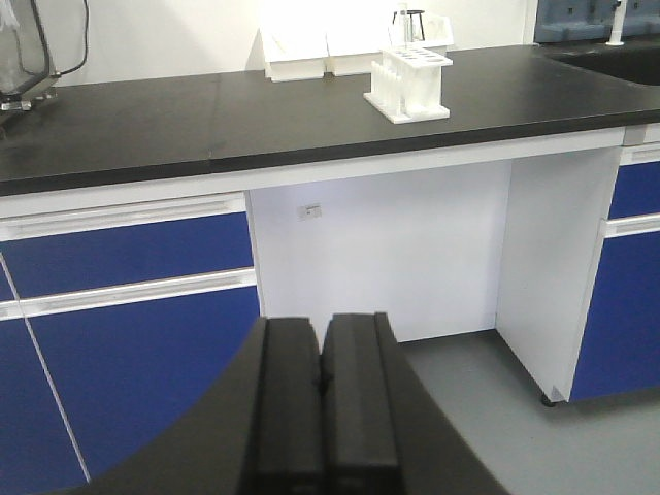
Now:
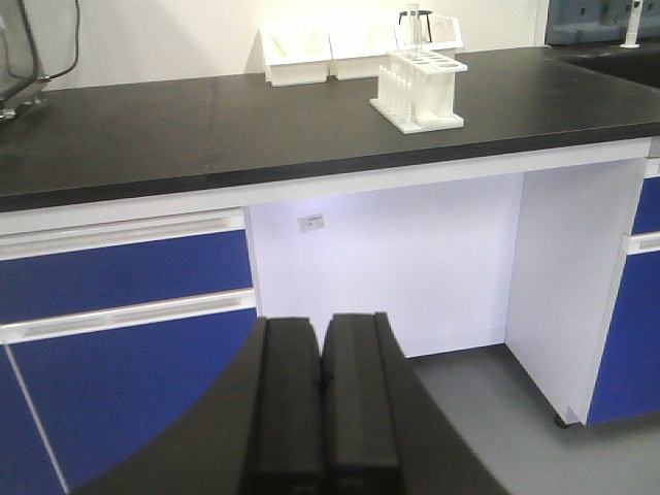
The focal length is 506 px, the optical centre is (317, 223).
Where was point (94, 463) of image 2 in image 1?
[104, 434]
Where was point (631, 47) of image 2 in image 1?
[616, 45]
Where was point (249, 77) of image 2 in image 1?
[249, 74]
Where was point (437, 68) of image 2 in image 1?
[425, 63]
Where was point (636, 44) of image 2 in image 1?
[621, 42]
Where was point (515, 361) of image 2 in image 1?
[504, 345]
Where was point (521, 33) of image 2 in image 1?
[511, 32]
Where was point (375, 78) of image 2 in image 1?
[369, 74]
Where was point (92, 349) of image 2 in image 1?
[103, 323]
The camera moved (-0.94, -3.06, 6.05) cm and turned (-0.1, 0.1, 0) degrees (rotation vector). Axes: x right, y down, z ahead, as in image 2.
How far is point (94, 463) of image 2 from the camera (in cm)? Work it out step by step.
In image 1: (104, 434)
Lens distortion: small
Corrected for the turn = (104, 434) rotated by (0.1, -0.1, 0) degrees = (103, 433)
Parallax in y = 433 - 463 = -30 px
Pixels from centre = 433 - 223 = 210 px
Depth = (focal length * move down - pixels from centre * move ahead) / parallax = (506 * (-3.06) - 210 * 6.05) / (-30) = (-1548.36 - 1270.5) / (-30) = -2818.86 / (-30) = 94.0 cm
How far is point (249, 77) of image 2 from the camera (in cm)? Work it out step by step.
In image 1: (249, 74)
Lens distortion: small
Corrected for the turn = (249, 74) rotated by (0.1, -0.1, 0) degrees = (248, 73)
Parallax in y = 73 - 77 = -4 px, too small to triangulate
Depth by eye ~ 132.3 cm
